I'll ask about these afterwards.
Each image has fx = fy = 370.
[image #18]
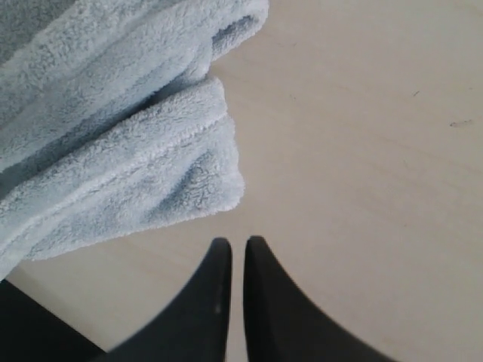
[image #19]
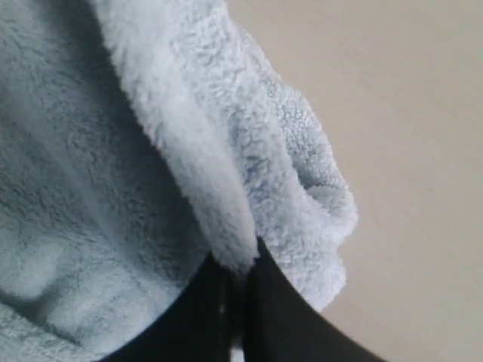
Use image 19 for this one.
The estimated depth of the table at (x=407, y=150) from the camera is 0.194 metres.
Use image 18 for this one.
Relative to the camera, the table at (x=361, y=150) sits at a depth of 0.212 metres.
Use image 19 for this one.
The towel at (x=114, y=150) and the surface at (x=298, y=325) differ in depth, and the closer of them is the surface at (x=298, y=325).
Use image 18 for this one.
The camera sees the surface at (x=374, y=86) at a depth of 0.206 metres.
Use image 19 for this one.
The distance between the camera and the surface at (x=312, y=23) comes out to 0.222 metres.
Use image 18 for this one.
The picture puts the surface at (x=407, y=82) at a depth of 0.201 metres.
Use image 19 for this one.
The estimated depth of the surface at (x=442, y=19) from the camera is 0.222 metres.
